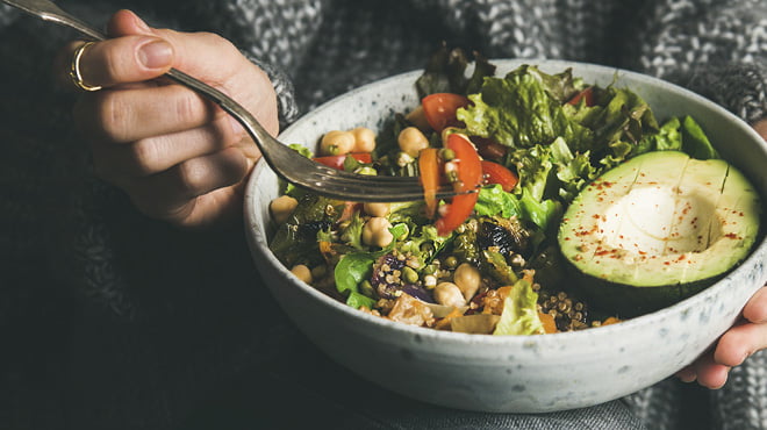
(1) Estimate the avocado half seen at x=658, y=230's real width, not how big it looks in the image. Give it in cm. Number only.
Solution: 6.5
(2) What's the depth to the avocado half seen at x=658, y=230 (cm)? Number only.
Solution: 47.3
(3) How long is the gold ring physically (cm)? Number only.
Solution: 1.8
